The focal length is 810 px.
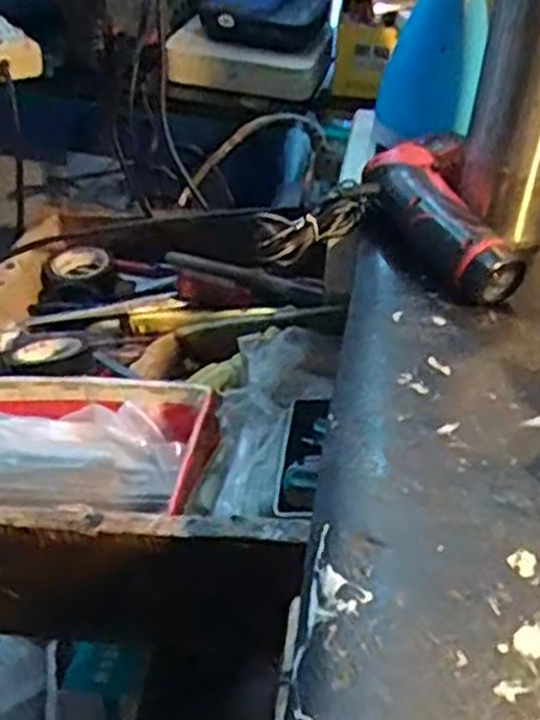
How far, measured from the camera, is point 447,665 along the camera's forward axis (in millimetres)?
301

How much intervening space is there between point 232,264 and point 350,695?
47.5 cm

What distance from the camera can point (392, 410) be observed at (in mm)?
414

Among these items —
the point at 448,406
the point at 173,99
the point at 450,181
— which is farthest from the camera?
the point at 173,99

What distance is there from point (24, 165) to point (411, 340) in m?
0.495

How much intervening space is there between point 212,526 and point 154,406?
0.462 ft

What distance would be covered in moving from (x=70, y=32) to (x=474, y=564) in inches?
24.86

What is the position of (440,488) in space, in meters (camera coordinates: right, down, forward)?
(0.079, 0.059, 0.374)

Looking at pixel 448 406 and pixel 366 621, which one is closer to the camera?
pixel 366 621

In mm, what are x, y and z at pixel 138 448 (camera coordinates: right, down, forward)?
(-86, 58, 539)

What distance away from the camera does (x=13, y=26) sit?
0.740 meters

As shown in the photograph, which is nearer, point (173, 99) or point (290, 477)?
point (290, 477)

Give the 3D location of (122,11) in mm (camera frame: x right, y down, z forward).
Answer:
(-138, -326, 763)

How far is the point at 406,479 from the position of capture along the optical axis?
377 mm

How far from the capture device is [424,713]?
11.29 inches

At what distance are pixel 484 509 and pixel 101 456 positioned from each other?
0.264 meters

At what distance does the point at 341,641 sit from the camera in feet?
1.024

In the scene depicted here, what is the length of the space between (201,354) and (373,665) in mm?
409

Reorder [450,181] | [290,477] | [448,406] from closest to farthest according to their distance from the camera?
[448,406], [290,477], [450,181]

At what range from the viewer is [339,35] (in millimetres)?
749

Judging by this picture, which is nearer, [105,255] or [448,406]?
[448,406]

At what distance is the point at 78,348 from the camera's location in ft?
2.094

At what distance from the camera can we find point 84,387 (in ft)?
1.909
